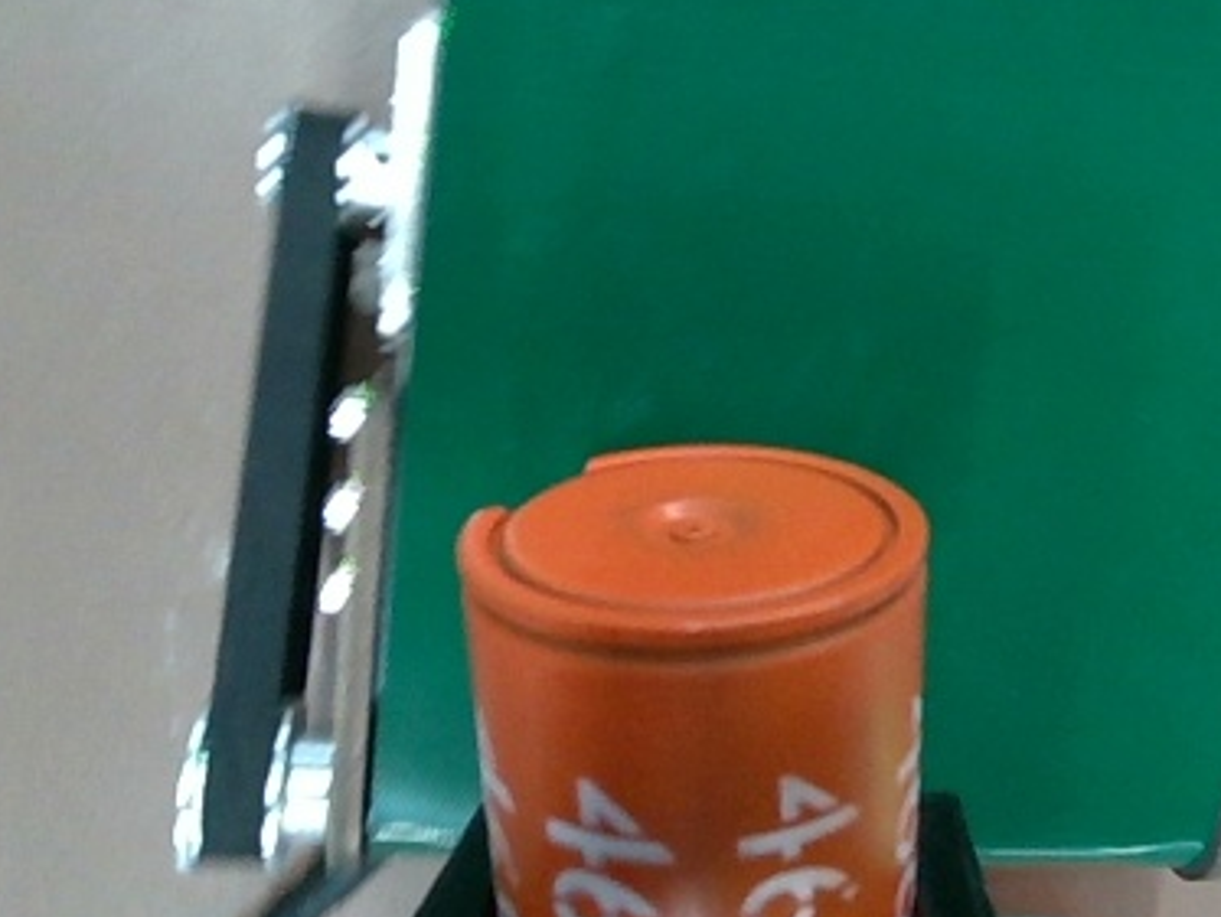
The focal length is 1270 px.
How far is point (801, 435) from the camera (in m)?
0.204
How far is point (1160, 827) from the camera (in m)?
0.227
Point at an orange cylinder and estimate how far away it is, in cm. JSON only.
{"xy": [693, 618], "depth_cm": 10.5}
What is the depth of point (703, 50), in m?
0.191
